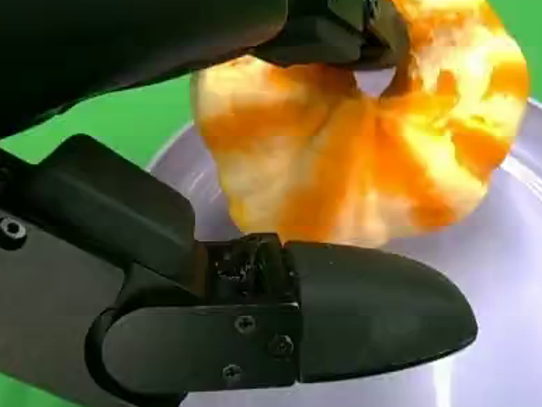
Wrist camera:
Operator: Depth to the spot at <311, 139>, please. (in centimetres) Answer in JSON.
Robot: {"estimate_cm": 15.8}
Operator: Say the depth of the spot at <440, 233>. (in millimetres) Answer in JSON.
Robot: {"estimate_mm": 221}
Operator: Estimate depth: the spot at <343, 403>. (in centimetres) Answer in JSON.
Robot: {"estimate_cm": 18.2}
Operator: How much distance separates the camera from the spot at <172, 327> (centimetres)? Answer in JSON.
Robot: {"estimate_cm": 8.9}
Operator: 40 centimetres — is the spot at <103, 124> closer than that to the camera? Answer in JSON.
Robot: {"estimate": true}
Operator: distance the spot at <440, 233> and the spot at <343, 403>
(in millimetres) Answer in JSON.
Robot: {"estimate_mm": 80}
